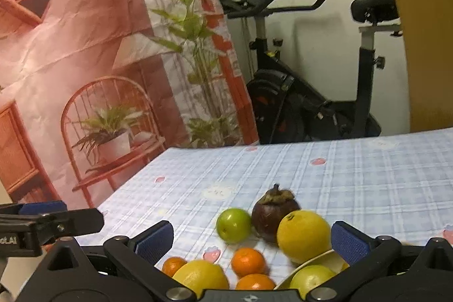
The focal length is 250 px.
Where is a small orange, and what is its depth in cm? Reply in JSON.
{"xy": [253, 282], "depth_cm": 20.0}
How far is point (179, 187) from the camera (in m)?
0.464
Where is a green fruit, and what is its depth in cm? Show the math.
Pixel: (233, 223)
Endpoints: (232, 208), (234, 243)
Apparent size = √((234 - 232)² + (243 - 208)²) = 35 px
Real size ≈ 4.1 cm
Depth = focal length · real size / apparent size = 250 · 4.1 / 35 = 29.3 cm
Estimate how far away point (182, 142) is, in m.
1.050
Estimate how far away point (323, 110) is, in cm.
85.6
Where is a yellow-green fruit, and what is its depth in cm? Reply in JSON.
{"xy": [304, 234], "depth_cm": 21.0}
